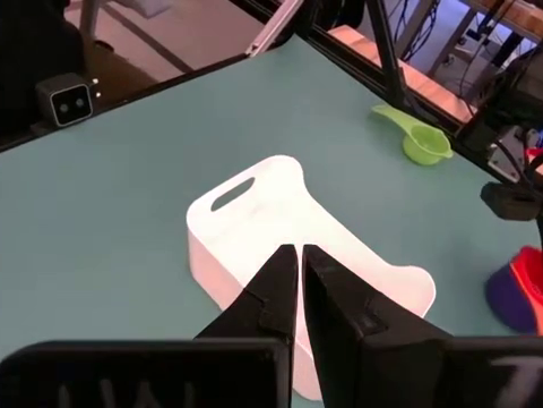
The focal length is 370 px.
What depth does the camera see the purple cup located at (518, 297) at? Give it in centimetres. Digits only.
38.5
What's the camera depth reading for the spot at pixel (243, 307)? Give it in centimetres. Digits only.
6.9
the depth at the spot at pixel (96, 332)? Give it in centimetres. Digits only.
30.4
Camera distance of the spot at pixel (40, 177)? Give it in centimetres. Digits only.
38.5
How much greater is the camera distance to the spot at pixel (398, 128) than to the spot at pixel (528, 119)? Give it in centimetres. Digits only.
10.2
